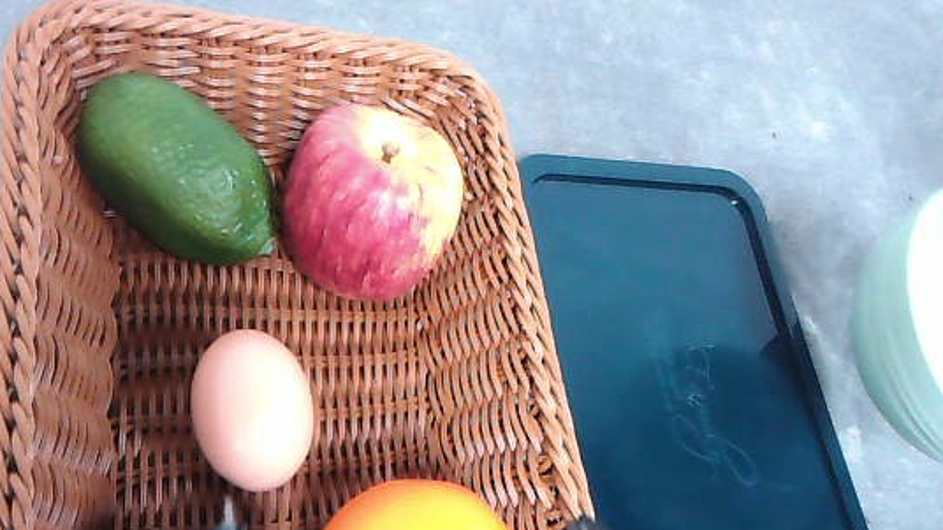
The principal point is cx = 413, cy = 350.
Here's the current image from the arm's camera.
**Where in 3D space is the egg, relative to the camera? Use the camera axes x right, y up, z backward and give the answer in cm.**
-5.6, -1.6, -28.0

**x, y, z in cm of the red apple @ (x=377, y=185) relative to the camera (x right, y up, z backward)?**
-1.3, 6.1, -29.2

